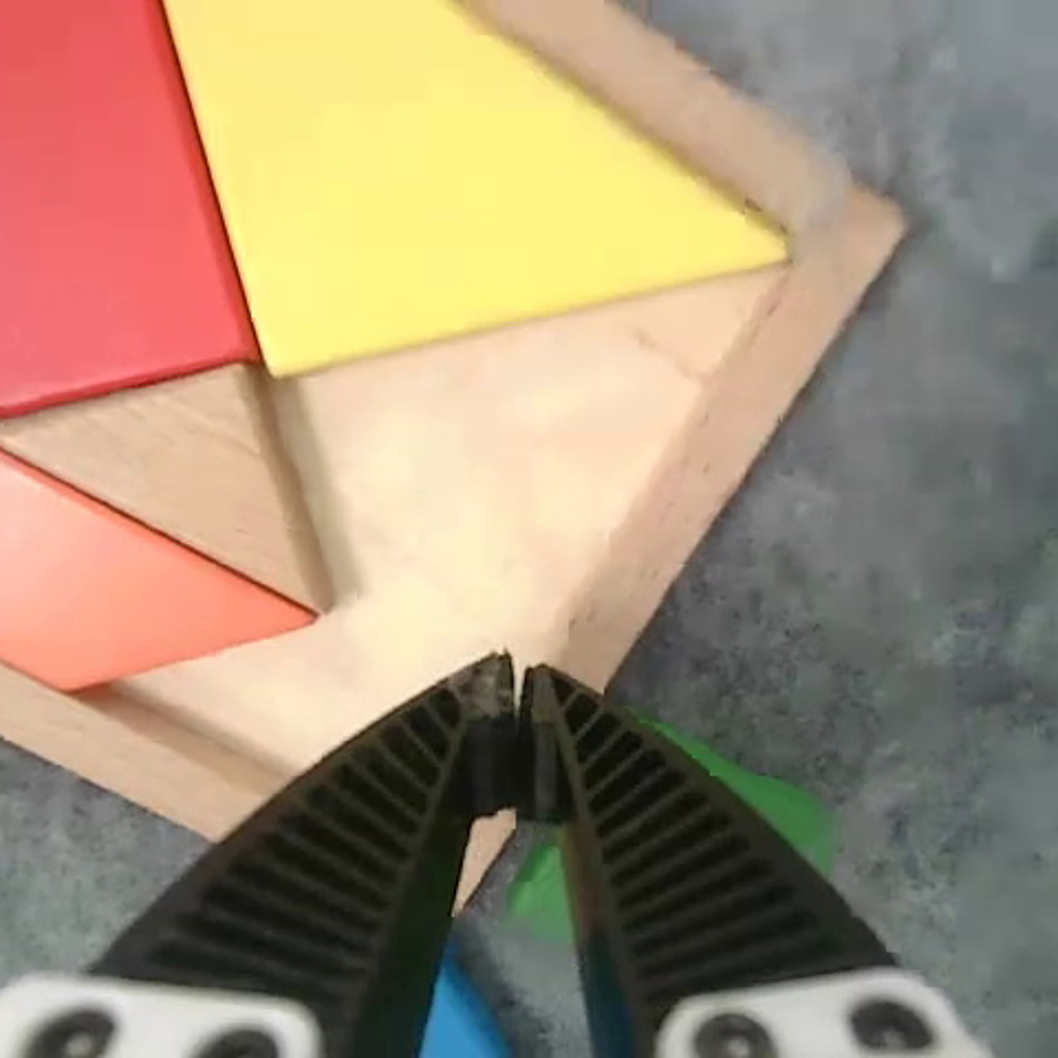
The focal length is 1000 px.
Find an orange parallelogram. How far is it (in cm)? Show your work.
Position in the image: (51, 574)
Endpoints: (23, 670), (105, 507)
Span in pixels = sqrt((105 - 23)^2 + (670 - 507)^2) = 182 px
Physical span ≈ 2.6 cm
Depth = focal length * physical span / span in pixels = 1000 * 2.6 / 182 = 14.3 cm
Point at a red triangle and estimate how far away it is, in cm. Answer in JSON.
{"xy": [29, 221], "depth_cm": 12.3}
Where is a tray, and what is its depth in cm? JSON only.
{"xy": [746, 375], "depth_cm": 13.4}
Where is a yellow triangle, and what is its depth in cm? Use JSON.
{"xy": [439, 199], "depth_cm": 12.7}
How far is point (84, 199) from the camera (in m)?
0.122
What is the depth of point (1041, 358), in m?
0.145
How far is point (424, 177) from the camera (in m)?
0.126
